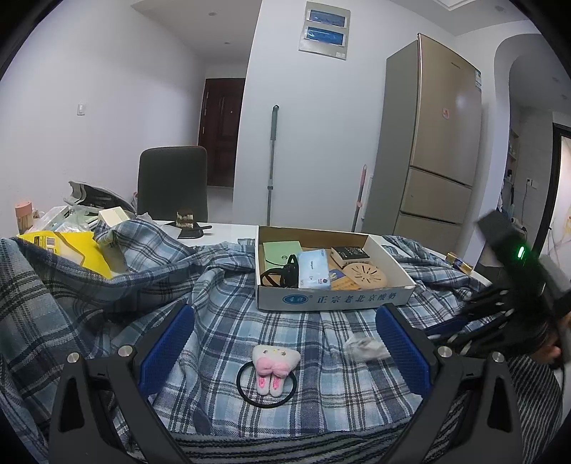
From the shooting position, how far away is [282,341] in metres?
0.228

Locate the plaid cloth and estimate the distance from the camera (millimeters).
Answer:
[221, 321], 244 millimeters

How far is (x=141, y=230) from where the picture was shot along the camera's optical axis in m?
0.271

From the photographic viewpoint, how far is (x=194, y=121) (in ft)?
10.521

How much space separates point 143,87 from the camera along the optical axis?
1.546m

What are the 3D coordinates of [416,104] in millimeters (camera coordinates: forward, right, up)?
(815, 672, 698)

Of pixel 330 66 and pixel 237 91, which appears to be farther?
pixel 237 91

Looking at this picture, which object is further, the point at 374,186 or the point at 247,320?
the point at 374,186

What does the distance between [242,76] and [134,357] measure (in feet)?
14.150

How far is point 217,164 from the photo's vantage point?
148.85 inches

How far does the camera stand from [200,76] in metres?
2.851

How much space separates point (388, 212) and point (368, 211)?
0.300 m

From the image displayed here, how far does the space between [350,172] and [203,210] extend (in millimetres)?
985

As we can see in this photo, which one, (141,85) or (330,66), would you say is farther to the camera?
(141,85)

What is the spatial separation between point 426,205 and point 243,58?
367.1 centimetres

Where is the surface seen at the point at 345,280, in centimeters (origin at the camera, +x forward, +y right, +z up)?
(31.7, 9.0, -5.9)

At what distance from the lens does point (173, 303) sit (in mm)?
218

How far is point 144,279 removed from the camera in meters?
0.172
